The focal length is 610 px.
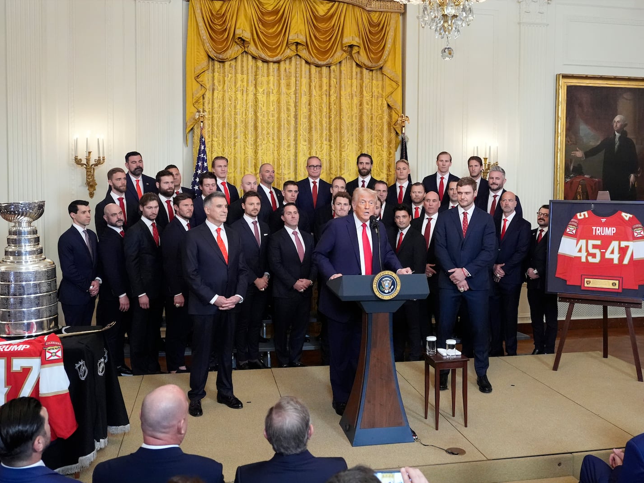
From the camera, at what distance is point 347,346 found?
477 centimetres

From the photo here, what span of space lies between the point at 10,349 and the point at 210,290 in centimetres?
154

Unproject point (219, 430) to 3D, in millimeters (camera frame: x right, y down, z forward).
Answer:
(-733, 1351, 4343)

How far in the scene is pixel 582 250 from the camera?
19.4 ft

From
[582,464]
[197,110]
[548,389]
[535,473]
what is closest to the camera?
[582,464]

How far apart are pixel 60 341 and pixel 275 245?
105 inches

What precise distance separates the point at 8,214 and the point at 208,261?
57.5 inches

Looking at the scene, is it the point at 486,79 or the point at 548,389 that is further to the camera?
the point at 486,79

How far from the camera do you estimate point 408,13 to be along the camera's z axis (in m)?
8.39

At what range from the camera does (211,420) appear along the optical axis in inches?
178

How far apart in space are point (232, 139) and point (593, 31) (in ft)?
18.1

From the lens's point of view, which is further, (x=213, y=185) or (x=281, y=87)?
(x=281, y=87)

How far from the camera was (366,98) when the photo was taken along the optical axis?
27.8ft

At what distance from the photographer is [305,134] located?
833 centimetres

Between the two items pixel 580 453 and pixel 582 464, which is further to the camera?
pixel 580 453

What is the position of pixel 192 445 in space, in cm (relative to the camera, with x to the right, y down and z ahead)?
(-87, 137, 409)

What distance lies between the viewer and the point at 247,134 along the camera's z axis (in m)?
8.16

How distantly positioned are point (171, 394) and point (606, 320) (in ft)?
17.2

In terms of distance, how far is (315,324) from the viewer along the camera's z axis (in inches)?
286

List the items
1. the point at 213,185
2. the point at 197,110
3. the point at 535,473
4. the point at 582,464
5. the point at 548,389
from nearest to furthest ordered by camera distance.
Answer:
the point at 582,464 → the point at 535,473 → the point at 548,389 → the point at 213,185 → the point at 197,110

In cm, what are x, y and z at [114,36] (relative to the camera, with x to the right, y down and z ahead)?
(-259, -255, 756)

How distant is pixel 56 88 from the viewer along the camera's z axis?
744 centimetres

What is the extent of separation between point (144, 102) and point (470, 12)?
168 inches
